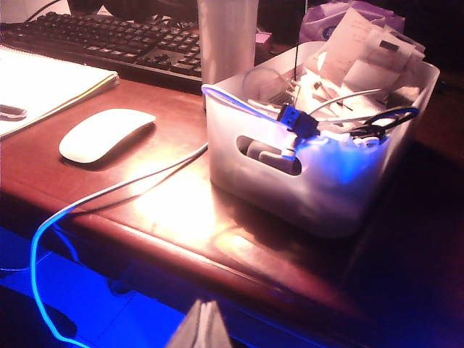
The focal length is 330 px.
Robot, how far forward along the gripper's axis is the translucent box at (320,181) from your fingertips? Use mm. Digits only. 138
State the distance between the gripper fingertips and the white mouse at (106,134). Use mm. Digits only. 319
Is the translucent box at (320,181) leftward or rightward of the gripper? right
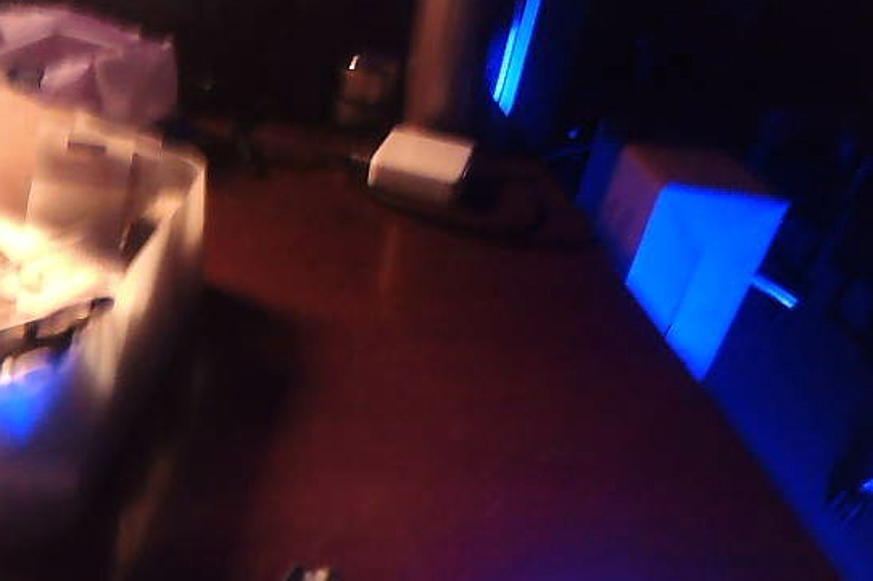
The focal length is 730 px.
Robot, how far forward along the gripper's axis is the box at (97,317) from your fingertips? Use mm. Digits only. 183
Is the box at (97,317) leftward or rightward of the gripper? left
